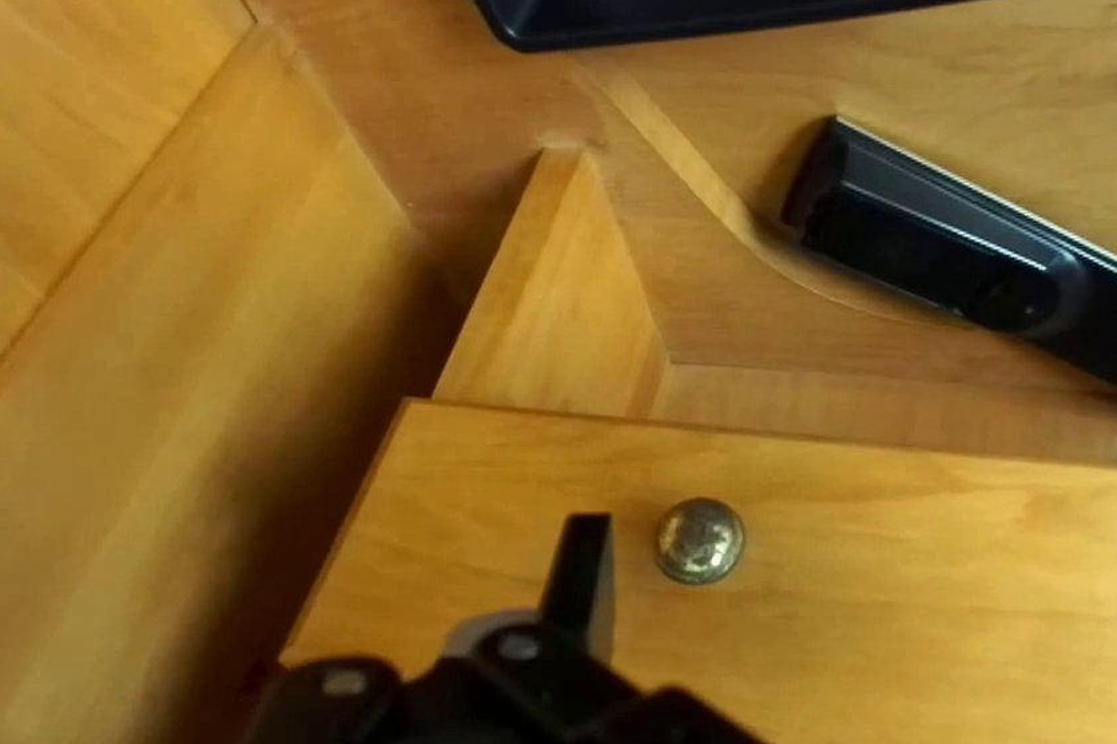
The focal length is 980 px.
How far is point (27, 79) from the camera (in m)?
0.286
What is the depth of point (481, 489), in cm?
26.1
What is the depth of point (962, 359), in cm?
42.0
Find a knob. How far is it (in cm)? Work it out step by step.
Location: (699, 542)
Endpoints: (656, 541), (743, 541)
Apparent span = 743 - 656 = 87 px
Real span ≈ 2.0 cm
Depth = focal length × real span / apparent span = 980 × 2.0 / 87 = 22.5 cm
